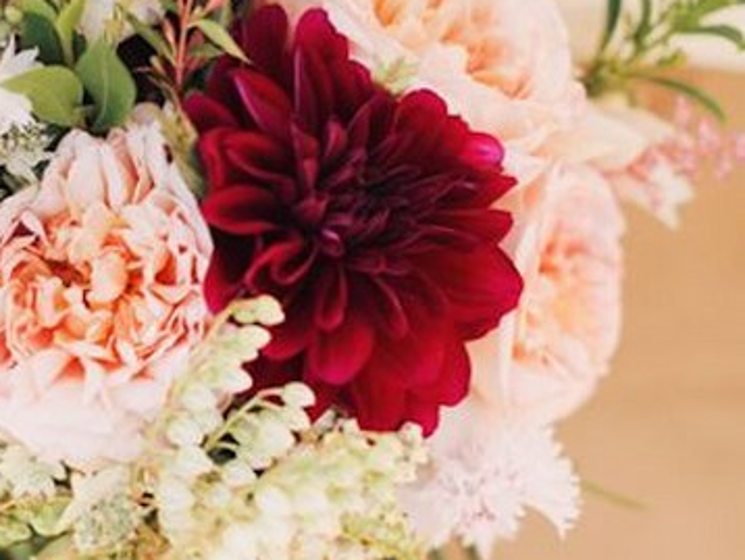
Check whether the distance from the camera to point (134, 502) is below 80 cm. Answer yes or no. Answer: Yes.
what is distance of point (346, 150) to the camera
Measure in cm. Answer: 46.8 cm.
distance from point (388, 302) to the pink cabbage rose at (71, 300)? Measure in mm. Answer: 71 mm.
